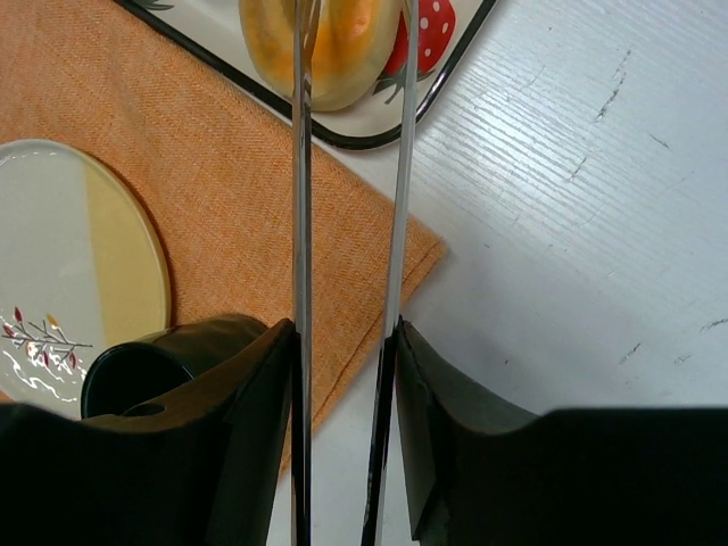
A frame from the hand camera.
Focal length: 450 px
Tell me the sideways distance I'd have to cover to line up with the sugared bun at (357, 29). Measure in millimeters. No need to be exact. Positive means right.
2
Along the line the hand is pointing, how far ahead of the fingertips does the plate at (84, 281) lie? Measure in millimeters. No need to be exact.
118
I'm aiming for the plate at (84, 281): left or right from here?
left
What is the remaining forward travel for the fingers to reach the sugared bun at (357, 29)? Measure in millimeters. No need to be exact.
146
